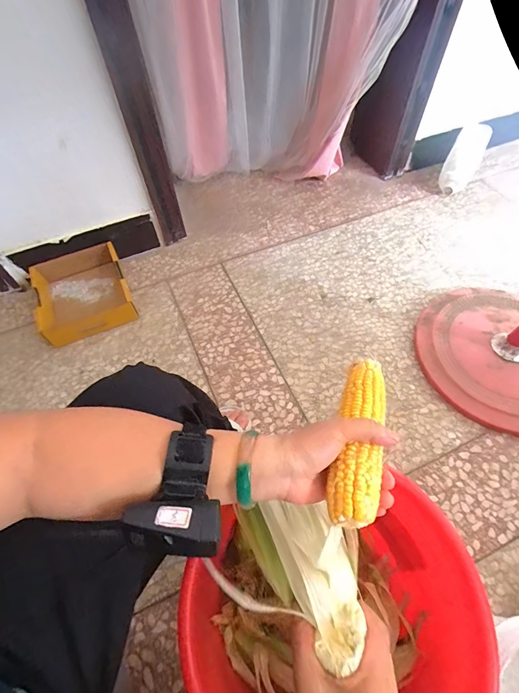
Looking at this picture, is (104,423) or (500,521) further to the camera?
(500,521)

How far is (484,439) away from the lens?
733 millimetres

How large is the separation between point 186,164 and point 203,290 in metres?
0.471

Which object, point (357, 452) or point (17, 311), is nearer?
point (357, 452)

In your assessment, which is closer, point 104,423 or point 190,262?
point 104,423

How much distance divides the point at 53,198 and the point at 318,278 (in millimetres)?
756

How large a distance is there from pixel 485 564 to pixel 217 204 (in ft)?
3.798

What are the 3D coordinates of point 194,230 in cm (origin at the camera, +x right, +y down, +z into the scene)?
(-20.6, -36.6, 105.9)

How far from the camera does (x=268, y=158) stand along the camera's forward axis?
1.165 m

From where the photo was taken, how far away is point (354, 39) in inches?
34.08

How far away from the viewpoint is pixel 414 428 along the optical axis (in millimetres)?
728

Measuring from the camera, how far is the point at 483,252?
1.002 metres

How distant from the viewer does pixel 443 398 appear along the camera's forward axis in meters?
0.786

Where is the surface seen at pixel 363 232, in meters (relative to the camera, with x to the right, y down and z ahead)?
(0.330, -0.362, 1.062)

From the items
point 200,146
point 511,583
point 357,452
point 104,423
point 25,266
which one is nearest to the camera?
point 104,423

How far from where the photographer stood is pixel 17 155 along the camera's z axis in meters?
0.705

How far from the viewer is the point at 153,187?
0.902 metres

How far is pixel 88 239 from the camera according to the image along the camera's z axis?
929 millimetres

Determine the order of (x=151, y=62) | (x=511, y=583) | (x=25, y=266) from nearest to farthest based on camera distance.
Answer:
1. (x=511, y=583)
2. (x=151, y=62)
3. (x=25, y=266)

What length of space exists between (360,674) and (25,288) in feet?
3.683

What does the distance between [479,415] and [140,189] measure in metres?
0.995

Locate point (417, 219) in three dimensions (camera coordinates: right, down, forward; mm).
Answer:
(513, -411, 1087)

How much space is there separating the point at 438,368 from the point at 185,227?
82.4cm
